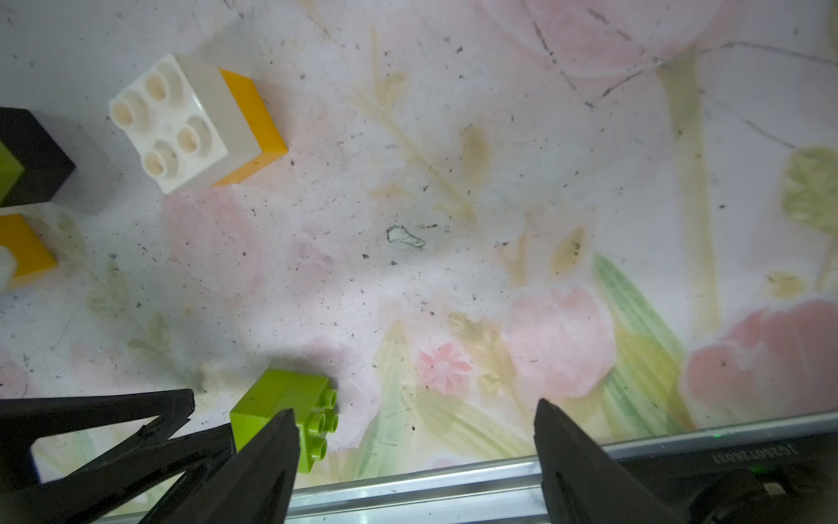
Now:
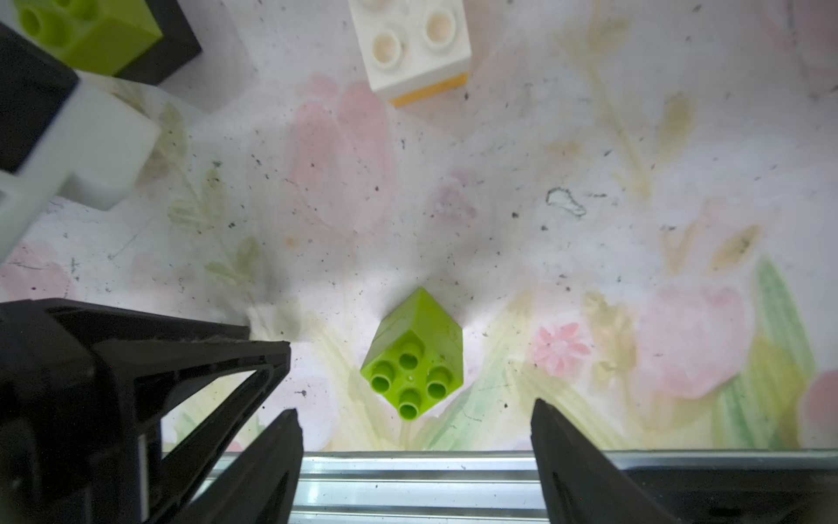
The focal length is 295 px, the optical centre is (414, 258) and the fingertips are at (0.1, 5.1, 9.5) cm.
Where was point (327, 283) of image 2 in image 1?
[228, 342]
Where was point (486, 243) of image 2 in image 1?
[349, 284]
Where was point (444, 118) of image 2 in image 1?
[280, 185]
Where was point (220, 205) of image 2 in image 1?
[125, 289]
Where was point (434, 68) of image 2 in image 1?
[204, 168]
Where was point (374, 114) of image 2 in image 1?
[223, 191]
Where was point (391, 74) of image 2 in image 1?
[174, 179]
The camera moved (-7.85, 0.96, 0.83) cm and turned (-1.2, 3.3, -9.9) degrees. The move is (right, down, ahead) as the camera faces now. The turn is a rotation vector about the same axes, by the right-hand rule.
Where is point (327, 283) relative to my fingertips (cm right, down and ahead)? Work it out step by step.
Match in image 1: (228, 342)
Lens distortion: small
Without the rotation = (228, 342) rotated by (1.2, -3.3, 9.9) degrees = (193, 303)
Disparity in x = 193 - 327 = -134 px
Pixels from centre = 193 - 414 = -221 px
Depth = (focal length × move right - pixels from centre × move ahead) / disparity = (295 × (-7.85) - (-221) × 0.83) / (-134) = (-2315.75 - (-183.43)) / (-134) = -2132.32 / (-134) = 15.9 cm
Right of the camera = (x - centre x) × depth / focal length = (327 - 414) × 15.9 / 295 = -4.7 cm
Down from the camera = (y - centre y) × depth / focal length = (283 - 258) × 15.9 / 295 = 1.3 cm
From the fingertips = (right, down, depth) - fingertips = (-4.7, 1.3, 15.9) - (0.1, 5.1, 9.5) = (-4.8, -3.8, 6.4) cm
Between the fingers? no
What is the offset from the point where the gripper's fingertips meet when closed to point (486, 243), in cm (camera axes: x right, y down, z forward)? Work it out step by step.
Match in image 1: (349, 284)
Lens distortion: small
Without the rotation = (349, 284) rotated by (1.2, -3.3, 9.9) degrees = (328, 265)
Disparity in x = 328 - 486 = -158 px
Pixels from centre = 328 - 414 = -86 px
Depth = (focal length × move right - pixels from centre × move ahead) / disparity = (295 × (-7.85) - (-86) × 0.83) / (-158) = (-2315.75 - (-71.38)) / (-158) = -2244.37 / (-158) = 14.2 cm
Right of the camera = (x - centre x) × depth / focal length = (486 - 414) × 14.2 / 295 = 3.5 cm
Down from the camera = (y - centre y) × depth / focal length = (243 - 258) × 14.2 / 295 = -0.7 cm
From the fingertips = (right, down, depth) - fingertips = (3.5, -0.7, 14.2) - (0.1, 5.1, 9.5) = (3.4, -5.8, 4.7) cm
Between the fingers? no
